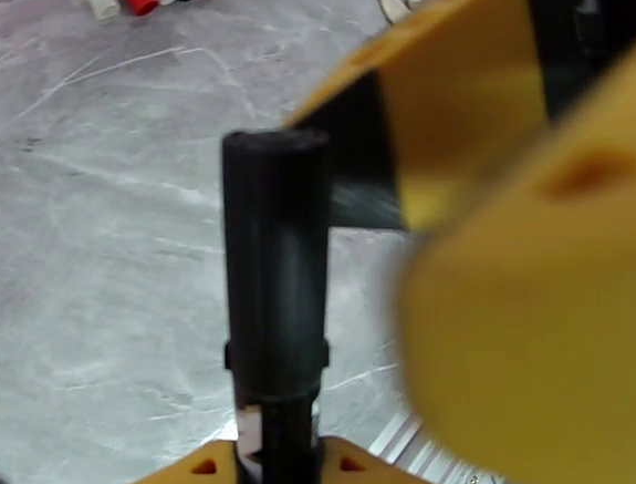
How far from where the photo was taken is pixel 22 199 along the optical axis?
0.20 metres

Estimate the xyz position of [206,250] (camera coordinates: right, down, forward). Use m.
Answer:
(-0.062, 0.005, 0.256)

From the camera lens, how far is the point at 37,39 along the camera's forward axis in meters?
0.21

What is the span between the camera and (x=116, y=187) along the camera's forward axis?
231 millimetres

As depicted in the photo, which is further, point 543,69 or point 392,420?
point 392,420

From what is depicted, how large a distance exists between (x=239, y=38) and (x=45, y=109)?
0.15 m

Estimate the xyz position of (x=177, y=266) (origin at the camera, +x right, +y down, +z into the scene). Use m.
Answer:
(-0.076, 0.013, 0.244)

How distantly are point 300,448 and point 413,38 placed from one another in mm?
72

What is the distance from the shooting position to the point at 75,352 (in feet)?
0.66

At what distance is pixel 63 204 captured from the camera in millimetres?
211

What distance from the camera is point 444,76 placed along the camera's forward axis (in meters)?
0.08

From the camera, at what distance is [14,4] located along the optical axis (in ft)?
0.67

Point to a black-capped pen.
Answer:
[277, 412]

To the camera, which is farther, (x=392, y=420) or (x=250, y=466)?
(x=392, y=420)

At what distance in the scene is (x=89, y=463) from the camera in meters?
0.19

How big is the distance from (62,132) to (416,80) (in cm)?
21.0

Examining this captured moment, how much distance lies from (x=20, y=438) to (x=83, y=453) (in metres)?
0.03
